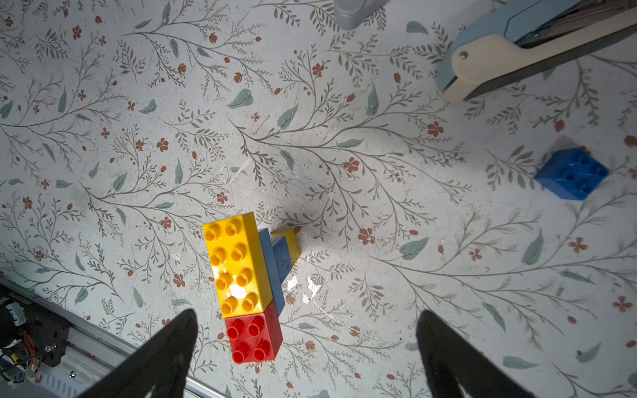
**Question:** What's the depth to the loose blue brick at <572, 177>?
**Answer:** roughly 7.6 in

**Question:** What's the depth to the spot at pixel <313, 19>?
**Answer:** roughly 9.8 in

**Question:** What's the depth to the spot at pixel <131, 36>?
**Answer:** roughly 11.5 in

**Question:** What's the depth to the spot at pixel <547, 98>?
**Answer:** roughly 8.3 in

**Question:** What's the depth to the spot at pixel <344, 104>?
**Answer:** roughly 9.7 in

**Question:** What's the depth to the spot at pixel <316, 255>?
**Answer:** roughly 10.3 in

